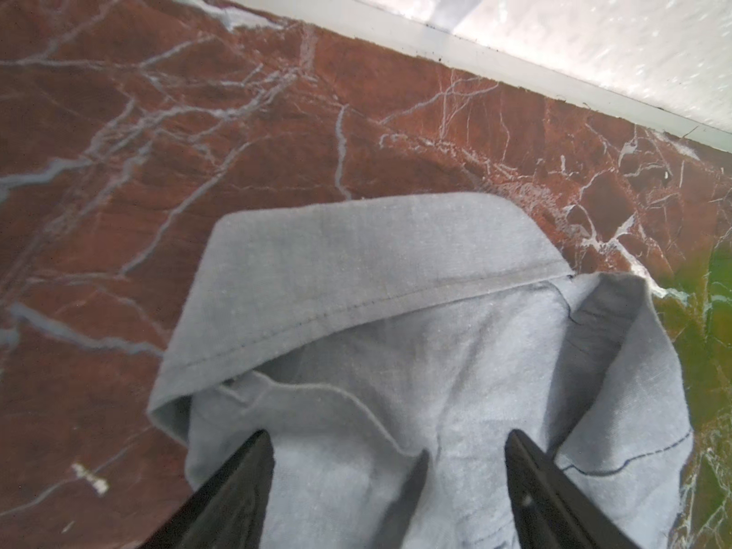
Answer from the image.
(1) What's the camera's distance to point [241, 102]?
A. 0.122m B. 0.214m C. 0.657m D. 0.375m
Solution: A.
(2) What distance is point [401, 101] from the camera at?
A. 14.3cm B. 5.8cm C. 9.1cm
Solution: A.
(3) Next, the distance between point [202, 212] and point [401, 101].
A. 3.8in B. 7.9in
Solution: A.
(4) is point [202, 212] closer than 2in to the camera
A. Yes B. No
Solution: B.
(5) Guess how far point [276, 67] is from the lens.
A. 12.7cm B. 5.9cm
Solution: A.
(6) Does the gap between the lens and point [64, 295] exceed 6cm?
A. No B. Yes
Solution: B.
